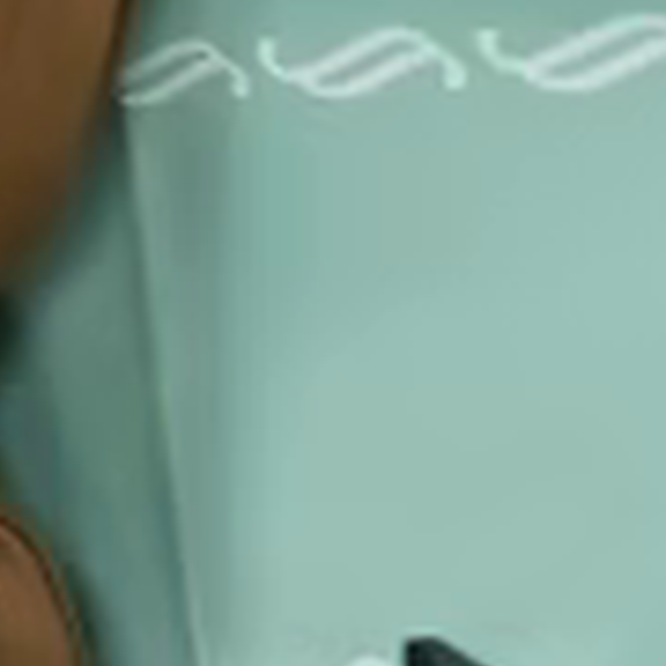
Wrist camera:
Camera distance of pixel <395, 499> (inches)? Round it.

I'd estimate 11in.

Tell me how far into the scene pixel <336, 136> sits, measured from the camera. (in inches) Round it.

Looks like 10in.

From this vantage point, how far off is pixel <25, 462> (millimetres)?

It's 312mm away.

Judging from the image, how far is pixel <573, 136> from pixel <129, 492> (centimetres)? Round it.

approx 11cm

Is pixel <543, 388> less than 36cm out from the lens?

Yes.

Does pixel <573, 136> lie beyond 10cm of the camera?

Yes.

